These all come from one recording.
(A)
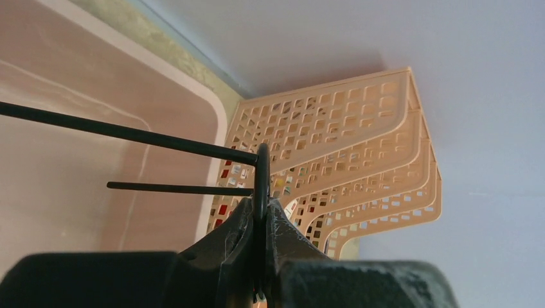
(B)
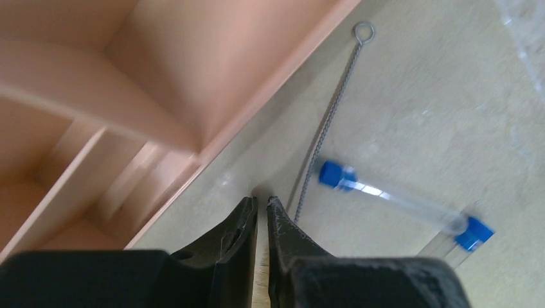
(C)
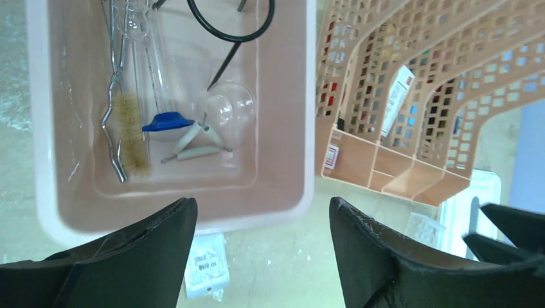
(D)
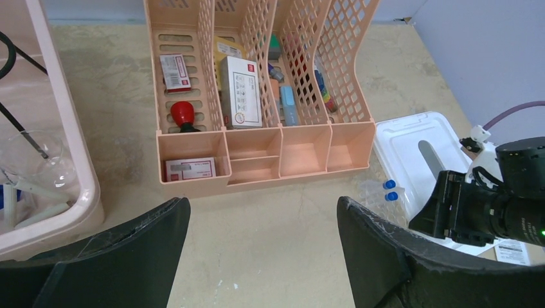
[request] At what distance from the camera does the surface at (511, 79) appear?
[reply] about 0.572 m
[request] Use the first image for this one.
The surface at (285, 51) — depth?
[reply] about 0.385 m
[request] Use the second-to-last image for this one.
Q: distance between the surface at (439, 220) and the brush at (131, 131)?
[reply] about 0.608 m
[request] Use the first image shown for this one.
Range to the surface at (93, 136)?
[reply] about 0.294 m
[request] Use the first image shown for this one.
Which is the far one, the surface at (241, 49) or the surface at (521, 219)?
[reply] the surface at (521, 219)
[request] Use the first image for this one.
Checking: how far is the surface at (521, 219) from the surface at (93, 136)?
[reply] about 0.960 m
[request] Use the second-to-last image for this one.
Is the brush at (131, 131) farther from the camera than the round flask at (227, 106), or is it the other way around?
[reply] the round flask
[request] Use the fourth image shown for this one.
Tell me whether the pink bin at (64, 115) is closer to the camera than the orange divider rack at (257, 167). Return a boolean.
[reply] true
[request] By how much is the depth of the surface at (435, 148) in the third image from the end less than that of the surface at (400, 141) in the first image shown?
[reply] 0.228 m
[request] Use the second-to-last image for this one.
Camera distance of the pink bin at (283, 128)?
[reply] about 0.296 m
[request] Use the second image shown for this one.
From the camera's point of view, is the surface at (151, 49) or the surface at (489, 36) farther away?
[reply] the surface at (489, 36)
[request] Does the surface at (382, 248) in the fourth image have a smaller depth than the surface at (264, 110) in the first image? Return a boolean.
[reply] true
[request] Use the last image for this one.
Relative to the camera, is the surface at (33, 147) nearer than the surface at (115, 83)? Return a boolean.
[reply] true
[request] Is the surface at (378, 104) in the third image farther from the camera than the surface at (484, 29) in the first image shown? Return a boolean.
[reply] true
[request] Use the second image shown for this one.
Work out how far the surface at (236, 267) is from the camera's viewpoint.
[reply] about 0.076 m
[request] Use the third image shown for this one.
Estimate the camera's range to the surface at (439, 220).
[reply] about 0.588 m
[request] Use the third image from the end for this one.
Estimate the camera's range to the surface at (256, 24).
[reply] about 0.104 m
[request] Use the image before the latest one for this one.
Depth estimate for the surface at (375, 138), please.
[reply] about 0.387 m
